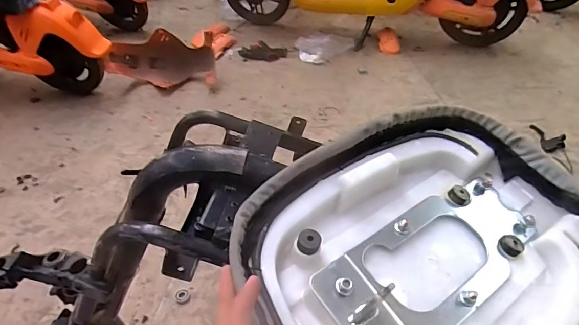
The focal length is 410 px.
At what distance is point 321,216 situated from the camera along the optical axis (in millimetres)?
393

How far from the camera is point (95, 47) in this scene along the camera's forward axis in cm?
159.7

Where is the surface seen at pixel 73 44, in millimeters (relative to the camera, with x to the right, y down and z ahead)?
(-801, -440, 1519)

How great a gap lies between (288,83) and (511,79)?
0.878 metres

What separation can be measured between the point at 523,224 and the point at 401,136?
15.1cm

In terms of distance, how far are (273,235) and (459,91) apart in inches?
56.72

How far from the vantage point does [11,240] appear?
110.1 cm

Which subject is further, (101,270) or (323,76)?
(323,76)

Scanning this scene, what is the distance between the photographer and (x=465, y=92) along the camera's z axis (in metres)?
1.569

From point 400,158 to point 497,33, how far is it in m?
1.667

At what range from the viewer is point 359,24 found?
2192mm

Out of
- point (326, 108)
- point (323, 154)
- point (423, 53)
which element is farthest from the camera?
point (423, 53)

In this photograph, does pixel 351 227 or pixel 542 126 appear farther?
pixel 542 126

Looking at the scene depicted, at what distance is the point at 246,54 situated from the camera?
6.248ft

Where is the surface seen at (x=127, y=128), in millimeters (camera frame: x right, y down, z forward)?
(-547, -117, 1382)

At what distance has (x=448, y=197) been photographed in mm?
422

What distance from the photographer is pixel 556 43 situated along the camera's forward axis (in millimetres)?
1796

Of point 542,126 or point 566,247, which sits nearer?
point 566,247

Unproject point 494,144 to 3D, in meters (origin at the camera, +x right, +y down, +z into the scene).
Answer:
(0.232, -0.020, 0.462)

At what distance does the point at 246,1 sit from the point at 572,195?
1.981m

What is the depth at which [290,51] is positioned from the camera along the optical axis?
1.886m

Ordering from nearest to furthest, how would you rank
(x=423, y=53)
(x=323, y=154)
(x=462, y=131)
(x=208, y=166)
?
1. (x=323, y=154)
2. (x=208, y=166)
3. (x=462, y=131)
4. (x=423, y=53)

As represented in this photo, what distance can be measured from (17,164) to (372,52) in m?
1.493
